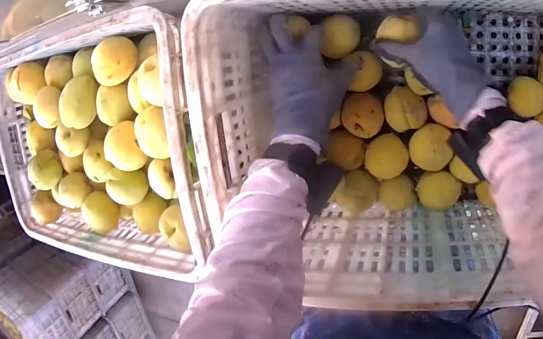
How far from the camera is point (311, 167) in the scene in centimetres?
41.8

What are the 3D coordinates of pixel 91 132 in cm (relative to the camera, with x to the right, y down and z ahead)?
(-31.6, -5.4, 56.3)

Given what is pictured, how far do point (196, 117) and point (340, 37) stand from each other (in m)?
0.254

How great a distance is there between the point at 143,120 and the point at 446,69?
376 millimetres

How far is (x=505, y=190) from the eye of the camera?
0.306 meters

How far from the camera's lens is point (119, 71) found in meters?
0.460

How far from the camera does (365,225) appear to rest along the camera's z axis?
1.767 ft

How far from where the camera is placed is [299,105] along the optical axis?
41.7 centimetres

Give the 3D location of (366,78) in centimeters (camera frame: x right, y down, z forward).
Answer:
(14.0, -13.6, 50.7)

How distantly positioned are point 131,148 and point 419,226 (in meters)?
0.440

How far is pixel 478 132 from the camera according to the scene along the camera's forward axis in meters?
0.331

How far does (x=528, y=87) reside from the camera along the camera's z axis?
41.2cm

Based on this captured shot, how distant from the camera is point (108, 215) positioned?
59.6 centimetres

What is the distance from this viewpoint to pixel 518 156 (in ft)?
0.942

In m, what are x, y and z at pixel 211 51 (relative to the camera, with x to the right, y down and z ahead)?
(-0.071, -0.128, 0.380)
